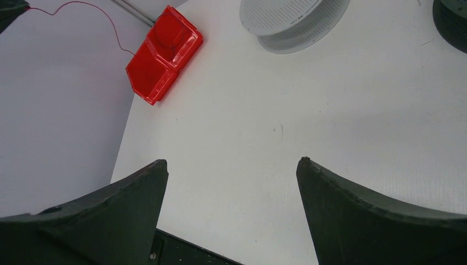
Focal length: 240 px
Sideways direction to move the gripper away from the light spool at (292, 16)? left
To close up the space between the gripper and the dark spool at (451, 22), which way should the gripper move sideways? right
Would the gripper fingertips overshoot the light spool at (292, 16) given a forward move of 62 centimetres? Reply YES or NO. YES
